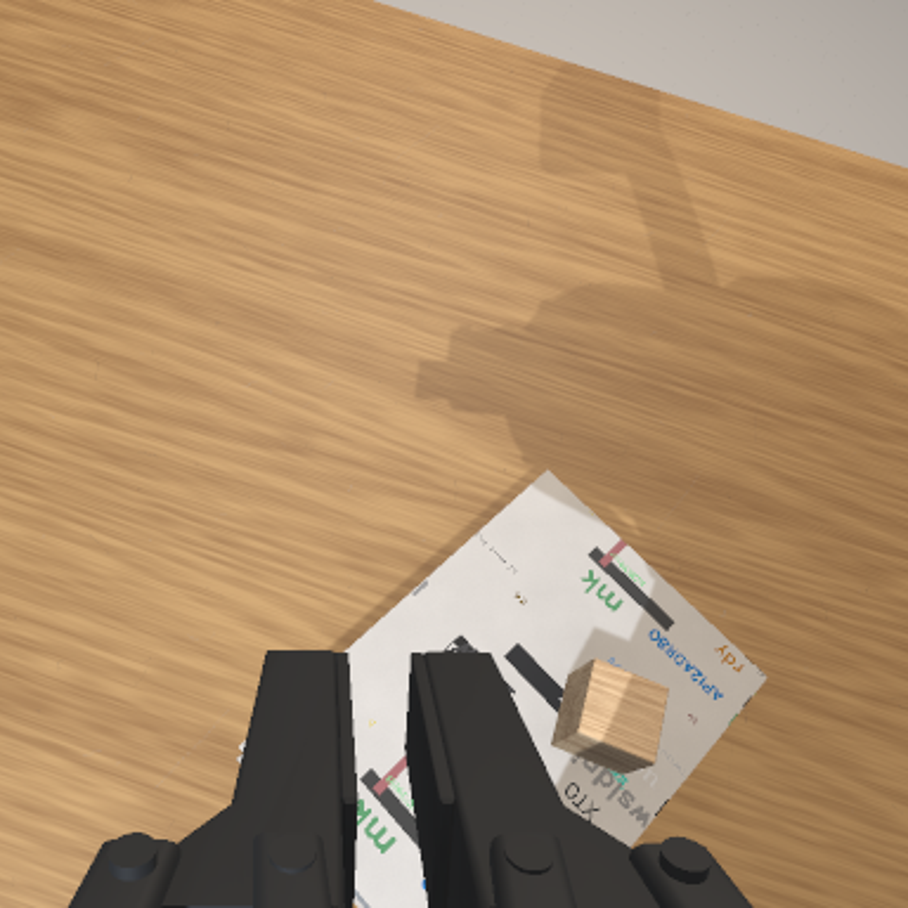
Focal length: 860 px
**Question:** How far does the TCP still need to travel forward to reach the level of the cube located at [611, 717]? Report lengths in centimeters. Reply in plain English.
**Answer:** The forward distance from the fingertips along the gripper's axis to the cube located at [611, 717] is 19.4 centimeters.

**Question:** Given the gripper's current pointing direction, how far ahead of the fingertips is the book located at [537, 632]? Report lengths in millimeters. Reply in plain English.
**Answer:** Along where the gripper points, the separation between its tips and the book located at [537, 632] is 248 millimeters.

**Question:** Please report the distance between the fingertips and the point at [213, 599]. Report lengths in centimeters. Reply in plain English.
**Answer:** From the fingertips, the distance to the point at [213, 599] comes to 31.2 centimeters.

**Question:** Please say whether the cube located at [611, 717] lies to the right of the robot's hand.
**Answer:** yes

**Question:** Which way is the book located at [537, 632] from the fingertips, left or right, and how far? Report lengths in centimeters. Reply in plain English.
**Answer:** The sideways correction needed to align the end effector with the book located at [537, 632] is 9.3 centimeters to the right.

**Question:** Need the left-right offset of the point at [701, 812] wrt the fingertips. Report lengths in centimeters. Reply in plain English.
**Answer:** The TCP must translate sideways to align with the point at [701, 812], by 17.2 centimeters to the right.

